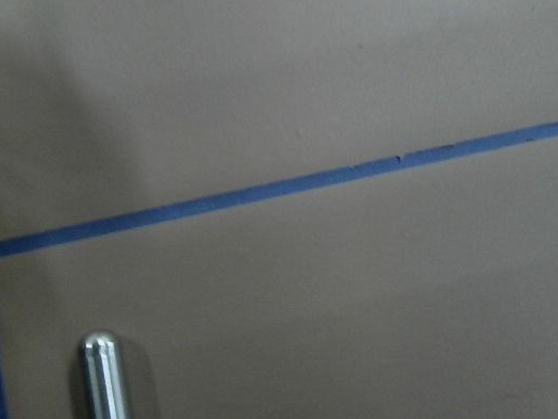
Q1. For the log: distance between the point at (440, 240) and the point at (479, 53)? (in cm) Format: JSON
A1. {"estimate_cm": 12.5}

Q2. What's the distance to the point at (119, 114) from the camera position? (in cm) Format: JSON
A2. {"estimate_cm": 30.9}

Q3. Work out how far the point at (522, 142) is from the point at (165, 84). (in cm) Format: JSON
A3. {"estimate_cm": 22.9}

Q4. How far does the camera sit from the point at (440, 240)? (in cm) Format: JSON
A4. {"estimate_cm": 30.5}

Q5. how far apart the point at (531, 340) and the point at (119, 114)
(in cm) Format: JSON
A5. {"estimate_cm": 28.9}

